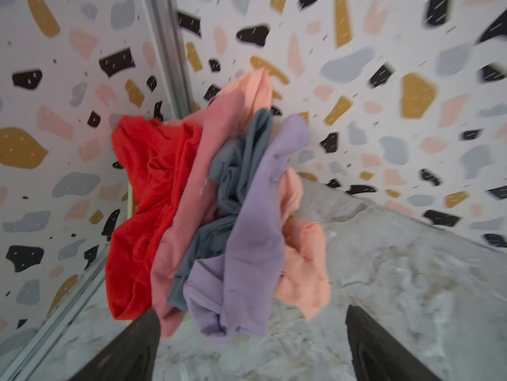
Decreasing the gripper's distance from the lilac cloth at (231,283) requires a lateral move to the left.
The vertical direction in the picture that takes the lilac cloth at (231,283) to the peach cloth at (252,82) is up.
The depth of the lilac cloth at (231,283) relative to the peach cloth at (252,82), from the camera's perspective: closer.
